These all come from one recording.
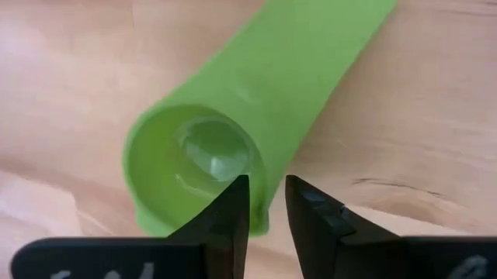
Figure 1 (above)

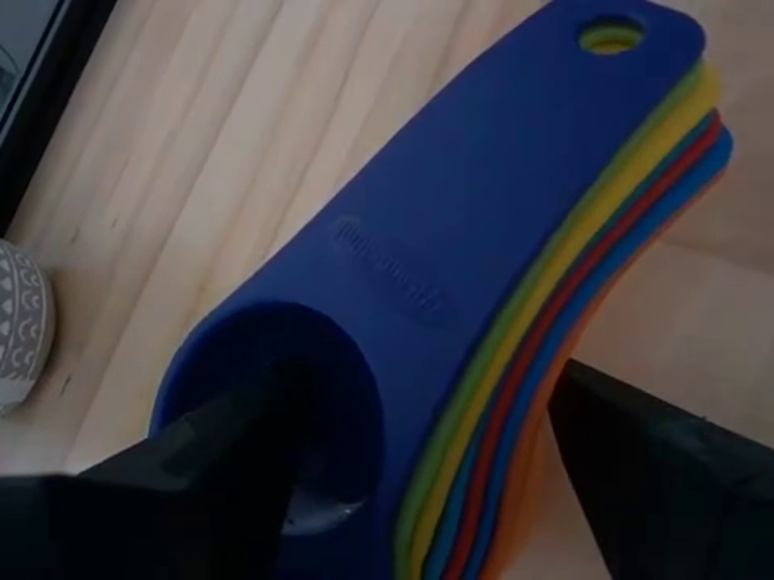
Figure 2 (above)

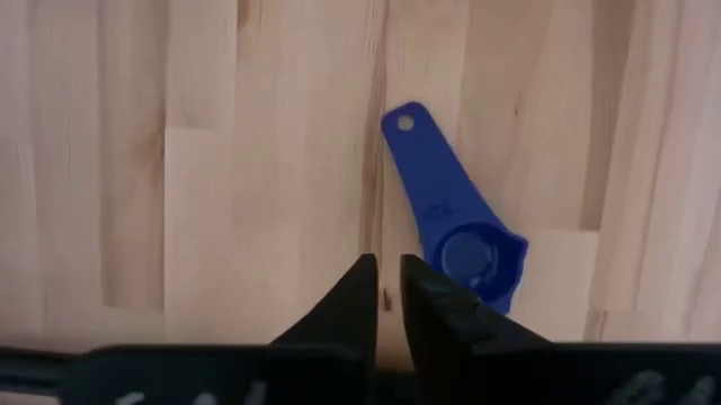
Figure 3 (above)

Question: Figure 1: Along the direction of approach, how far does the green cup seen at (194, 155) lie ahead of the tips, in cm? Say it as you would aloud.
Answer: two centimetres

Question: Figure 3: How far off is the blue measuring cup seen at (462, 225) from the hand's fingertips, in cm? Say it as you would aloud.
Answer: eleven centimetres

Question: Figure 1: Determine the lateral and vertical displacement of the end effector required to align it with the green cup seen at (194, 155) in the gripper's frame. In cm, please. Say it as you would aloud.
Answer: left: four centimetres; up: zero centimetres

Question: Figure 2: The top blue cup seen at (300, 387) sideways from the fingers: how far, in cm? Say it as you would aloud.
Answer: left: three centimetres

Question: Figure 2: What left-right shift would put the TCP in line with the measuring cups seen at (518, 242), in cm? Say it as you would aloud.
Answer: right: one centimetre

